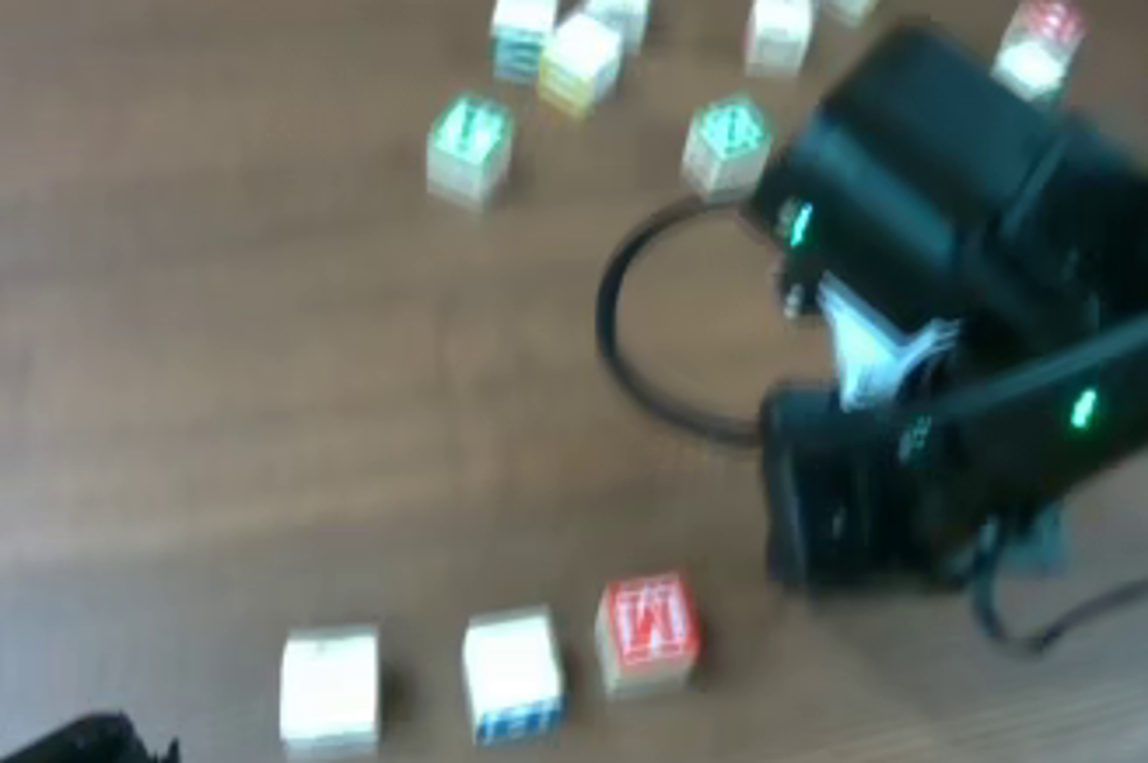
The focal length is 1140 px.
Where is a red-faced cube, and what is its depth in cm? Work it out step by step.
Position in the image: (649, 621)
Opposite edges: (640, 578), (655, 688)
Span in the image = √((655 - 640)² + (688 - 578)²) = 111 px
True span ≈ 4.3 cm
Distance = focal length · true span / span in the image = 1140 · 4.3 / 111 = 44.2 cm
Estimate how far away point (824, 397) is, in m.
0.371
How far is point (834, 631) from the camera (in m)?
0.455
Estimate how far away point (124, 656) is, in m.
0.400
